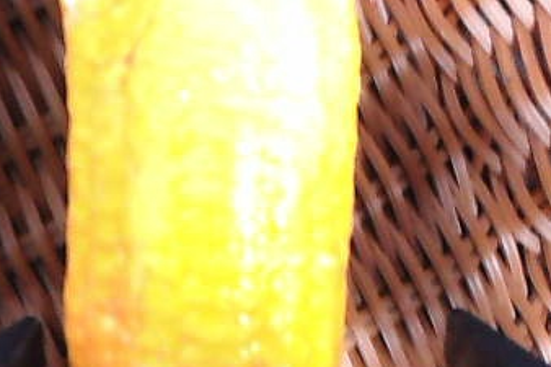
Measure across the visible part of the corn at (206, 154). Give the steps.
Physical size ~ 4.4 cm
Opposite edges: (67, 154), (356, 154)
Size in pixels = 356 - 67 = 289 px
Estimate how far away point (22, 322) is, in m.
0.116
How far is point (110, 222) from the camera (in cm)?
10.5
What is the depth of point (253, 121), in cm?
10.1
